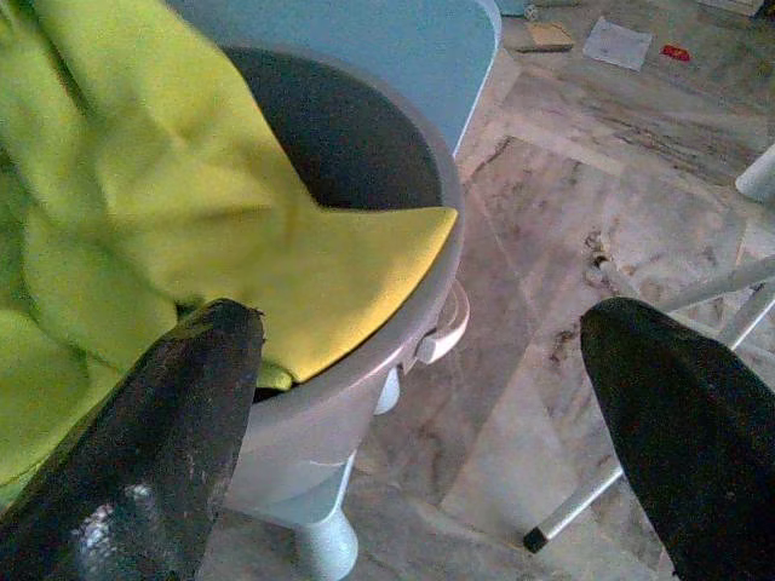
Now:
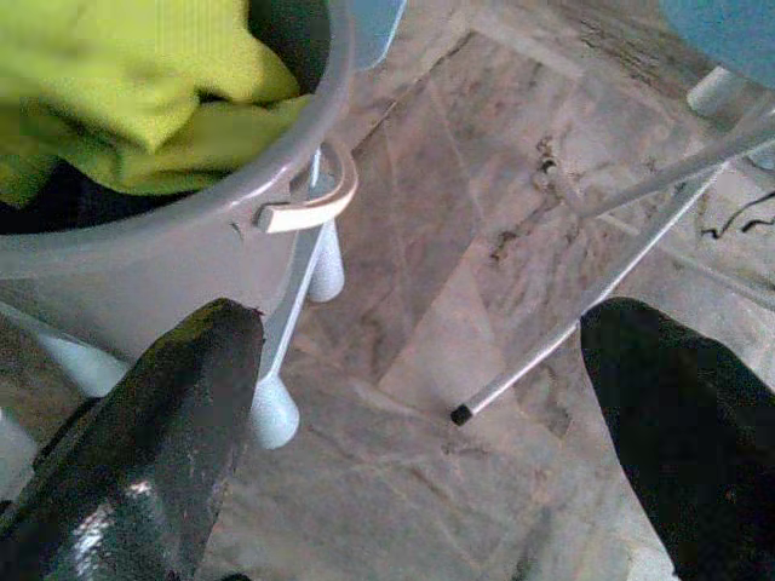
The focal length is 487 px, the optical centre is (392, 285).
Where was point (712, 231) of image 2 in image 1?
out of view
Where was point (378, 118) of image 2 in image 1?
hidden
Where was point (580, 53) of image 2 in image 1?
[618, 150]
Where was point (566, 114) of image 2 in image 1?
[611, 208]
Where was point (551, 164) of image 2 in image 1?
[603, 259]
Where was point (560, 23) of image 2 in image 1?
[594, 123]
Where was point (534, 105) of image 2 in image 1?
[578, 202]
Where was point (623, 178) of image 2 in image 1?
[681, 269]
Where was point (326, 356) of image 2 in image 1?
[384, 474]
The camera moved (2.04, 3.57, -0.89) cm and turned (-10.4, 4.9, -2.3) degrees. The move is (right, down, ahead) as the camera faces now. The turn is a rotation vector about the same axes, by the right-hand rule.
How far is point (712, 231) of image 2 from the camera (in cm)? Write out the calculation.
Same point in image 1: out of view, so can't triangulate
Depth: about 109.4 cm
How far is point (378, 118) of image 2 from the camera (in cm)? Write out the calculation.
Same point in image 1: hidden, so can't triangulate
Depth: about 105.2 cm
